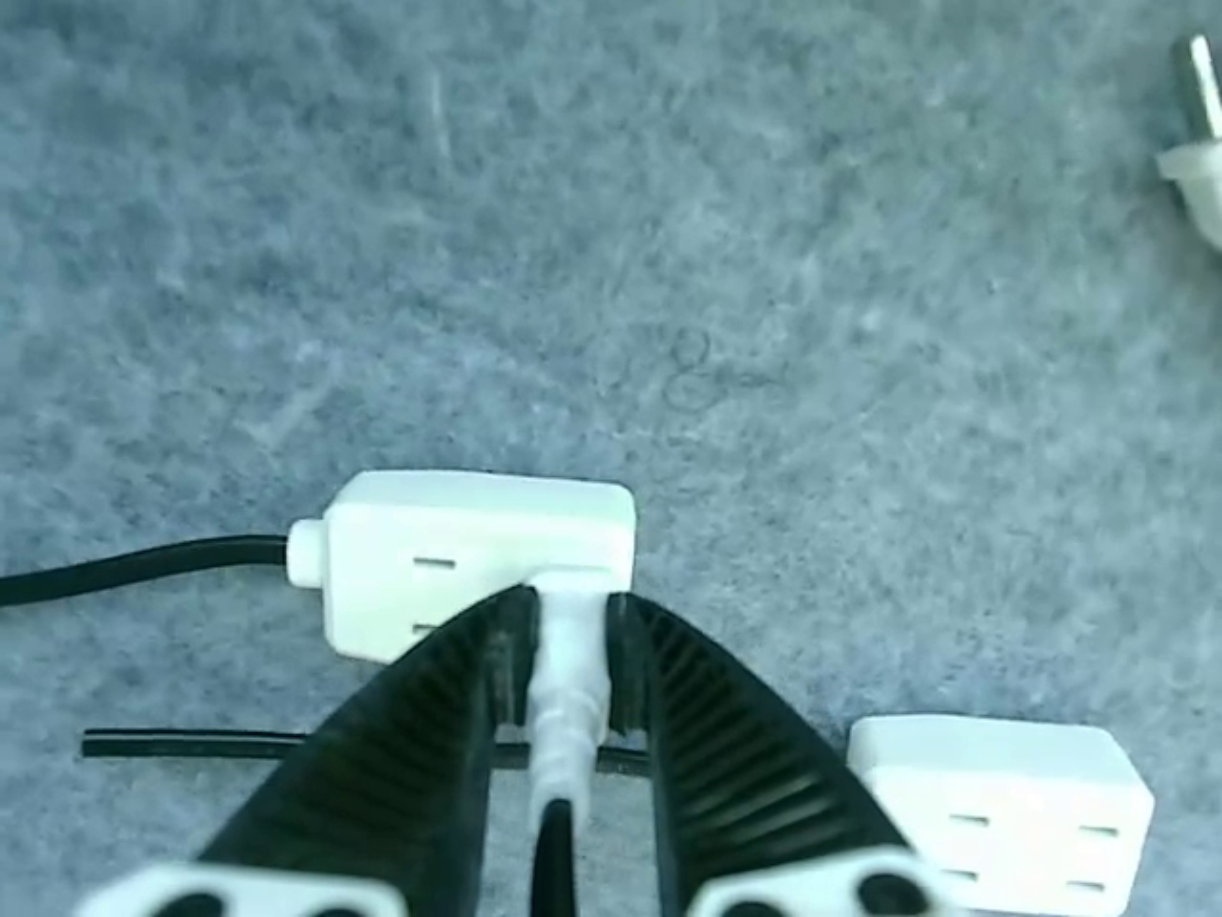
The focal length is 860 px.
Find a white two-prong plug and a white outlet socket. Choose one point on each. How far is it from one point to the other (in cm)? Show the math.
White two-prong plug: pixel (568, 734), depth ≈ 11.2 cm
White outlet socket: pixel (476, 547), depth ≈ 13.9 cm
Gap in the image plane ≈ 2.7 cm
Depth gap = 13.9 − 11.2 = 2.7 cm
Total distance = √(gap in the image plane² + depth gap²) = √(2.7² + 2.7²) = 3.8 cm
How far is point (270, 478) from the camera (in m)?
0.147
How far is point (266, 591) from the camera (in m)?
0.154
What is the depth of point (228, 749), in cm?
16.3
